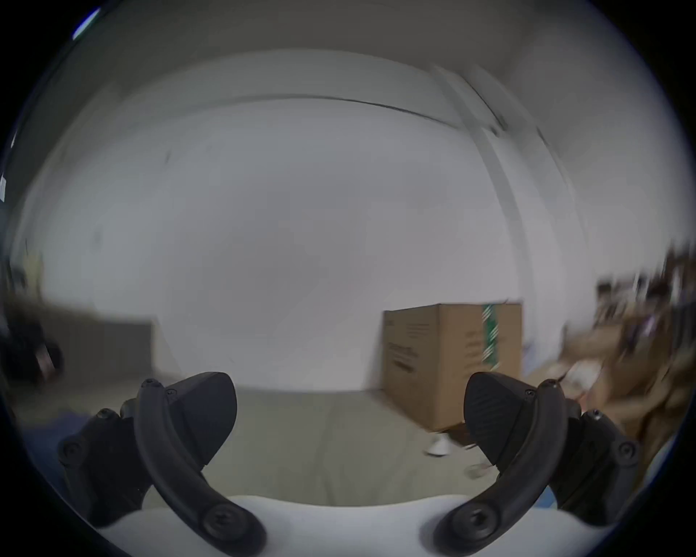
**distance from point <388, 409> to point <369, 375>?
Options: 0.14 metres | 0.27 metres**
0.27 metres

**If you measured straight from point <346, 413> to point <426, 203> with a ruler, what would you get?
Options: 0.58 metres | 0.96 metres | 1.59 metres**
1.59 metres

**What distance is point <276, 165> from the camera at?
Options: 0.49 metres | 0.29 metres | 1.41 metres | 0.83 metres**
1.41 metres

